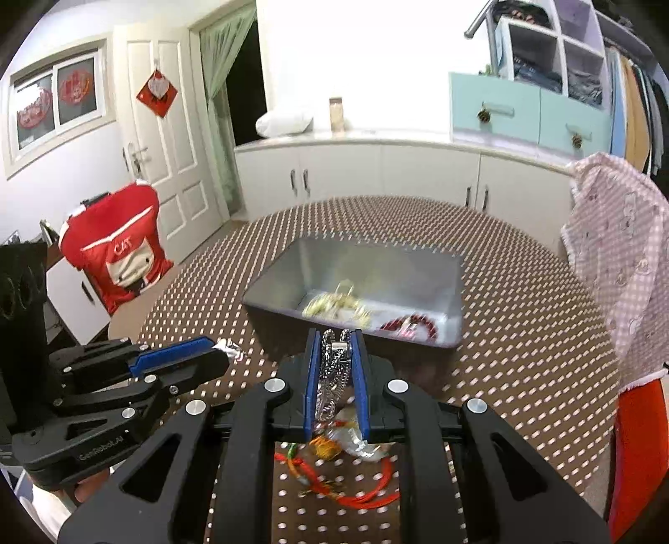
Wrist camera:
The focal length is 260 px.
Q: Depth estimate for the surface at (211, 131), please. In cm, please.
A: Approximately 185.4 cm
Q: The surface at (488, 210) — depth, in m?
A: Approximately 0.829 m
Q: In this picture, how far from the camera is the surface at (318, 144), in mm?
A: Approximately 979 mm
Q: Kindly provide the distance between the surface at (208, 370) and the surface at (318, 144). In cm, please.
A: Approximately 103.6 cm
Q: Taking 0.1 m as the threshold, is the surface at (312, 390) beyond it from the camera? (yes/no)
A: No
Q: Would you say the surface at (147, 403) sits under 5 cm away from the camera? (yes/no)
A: No
